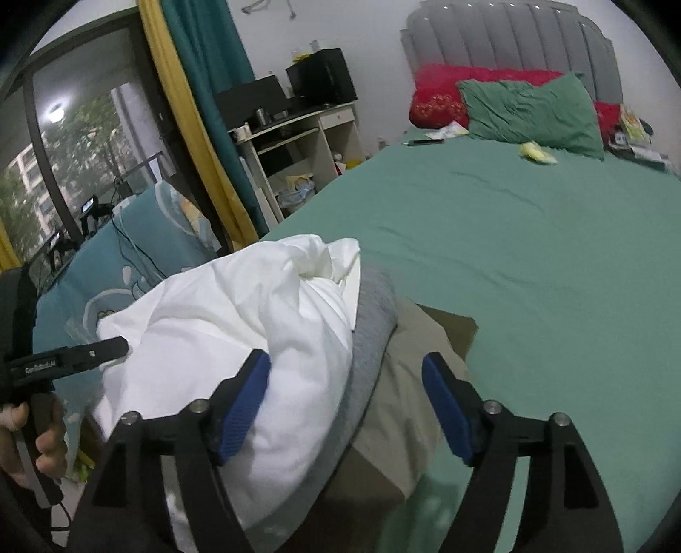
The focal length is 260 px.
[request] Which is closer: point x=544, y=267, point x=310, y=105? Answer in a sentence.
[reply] Pretty sure it's point x=544, y=267.
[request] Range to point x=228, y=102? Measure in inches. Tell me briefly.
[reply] 53.2 in, roughly.
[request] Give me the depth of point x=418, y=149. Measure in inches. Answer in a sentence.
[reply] Point x=418, y=149 sits about 32.4 in away.
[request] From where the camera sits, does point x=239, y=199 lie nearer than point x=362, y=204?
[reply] No
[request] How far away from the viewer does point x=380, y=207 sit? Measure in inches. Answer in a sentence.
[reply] Point x=380, y=207 sits about 21.6 in away.
